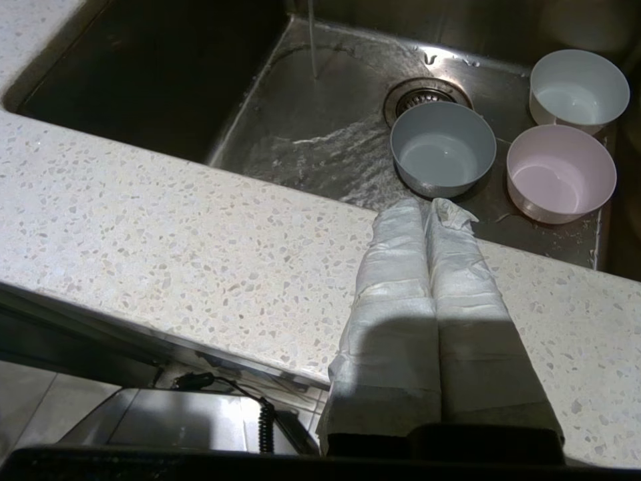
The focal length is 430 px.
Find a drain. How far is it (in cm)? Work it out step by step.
Position in the image: (418, 91)
Opposite edges: (384, 106), (460, 88)
Size in pixels = sqrt((460 - 384)^2 + (106 - 88)^2) = 78 px
Actual size ≈ 11.0 cm
Distance from the camera = focal length * actual size / size in pixels = 430 * 11.0 / 78 = 60.6 cm
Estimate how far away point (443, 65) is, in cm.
61.0
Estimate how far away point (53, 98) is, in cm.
31.4
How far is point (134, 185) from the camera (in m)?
0.247
